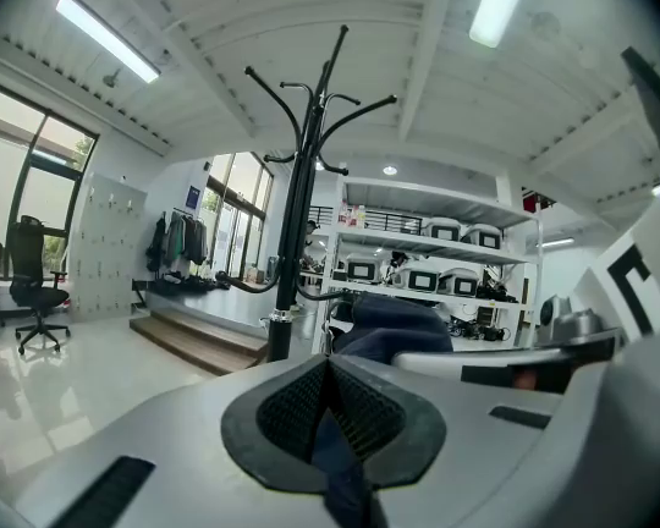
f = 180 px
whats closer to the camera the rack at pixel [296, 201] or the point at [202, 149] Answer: rack at pixel [296, 201]
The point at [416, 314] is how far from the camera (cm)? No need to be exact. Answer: 15
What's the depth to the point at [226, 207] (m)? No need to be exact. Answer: 4.48
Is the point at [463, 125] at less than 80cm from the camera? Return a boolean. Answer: false
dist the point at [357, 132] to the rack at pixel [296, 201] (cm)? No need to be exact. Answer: 215
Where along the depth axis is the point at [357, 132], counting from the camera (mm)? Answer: 1922
